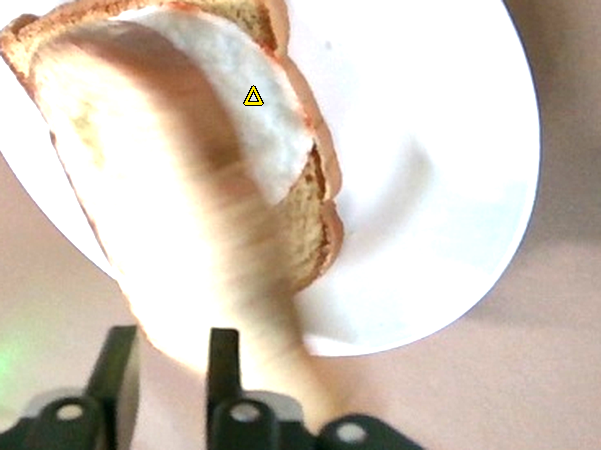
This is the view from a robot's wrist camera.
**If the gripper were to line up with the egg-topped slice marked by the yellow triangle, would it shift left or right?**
Right.

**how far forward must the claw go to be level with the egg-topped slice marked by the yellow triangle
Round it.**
About 5 centimetres.

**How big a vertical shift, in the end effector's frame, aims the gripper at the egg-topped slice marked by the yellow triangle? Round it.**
7 centimetres up.

